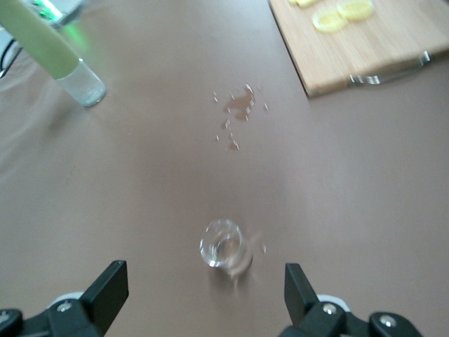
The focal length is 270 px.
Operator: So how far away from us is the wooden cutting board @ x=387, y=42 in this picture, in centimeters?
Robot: Somewhere near 41.6cm.
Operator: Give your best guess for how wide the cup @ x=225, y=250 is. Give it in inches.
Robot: Roughly 2.2in.
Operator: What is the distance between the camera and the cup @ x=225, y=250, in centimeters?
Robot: I'd estimate 33.6cm.
